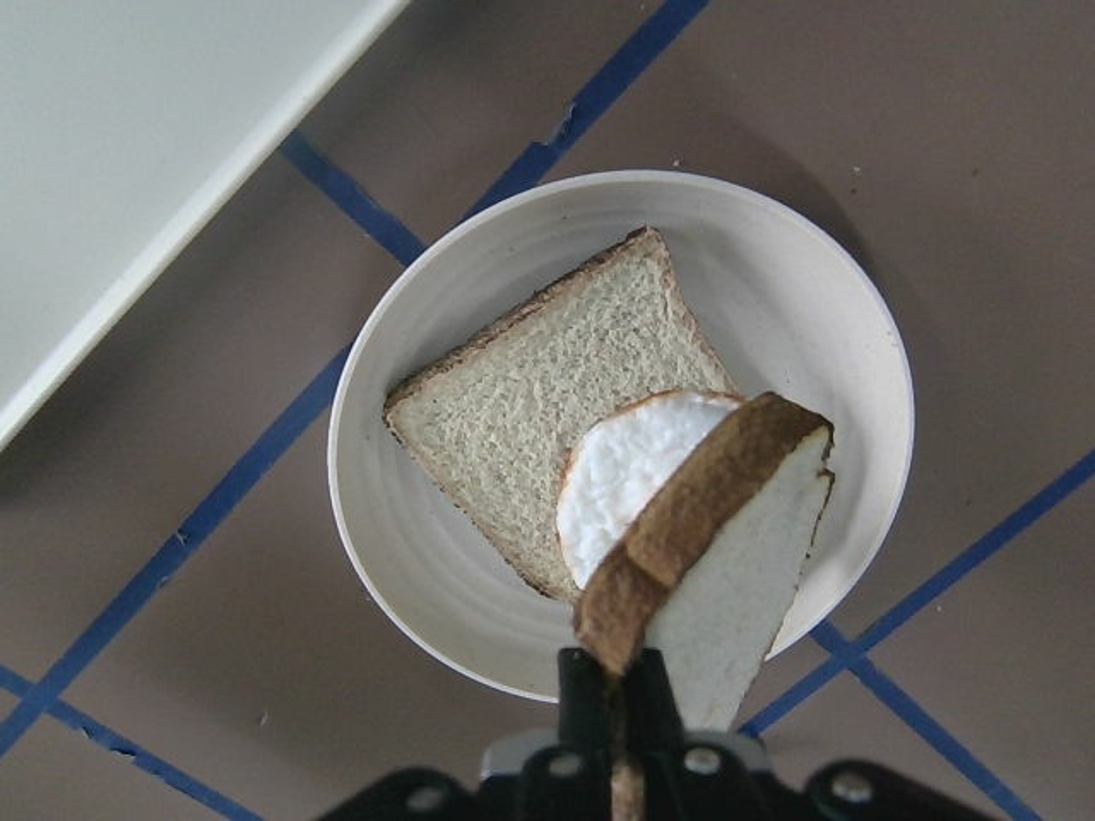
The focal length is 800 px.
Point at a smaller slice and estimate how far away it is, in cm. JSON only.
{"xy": [548, 413], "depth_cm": 26.6}
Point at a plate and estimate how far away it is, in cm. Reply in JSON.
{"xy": [820, 325], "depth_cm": 26.6}
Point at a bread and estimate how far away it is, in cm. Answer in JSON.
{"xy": [738, 546], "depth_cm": 16.4}
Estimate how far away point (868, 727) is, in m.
0.356
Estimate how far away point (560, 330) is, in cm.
25.5
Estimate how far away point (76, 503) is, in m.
0.288
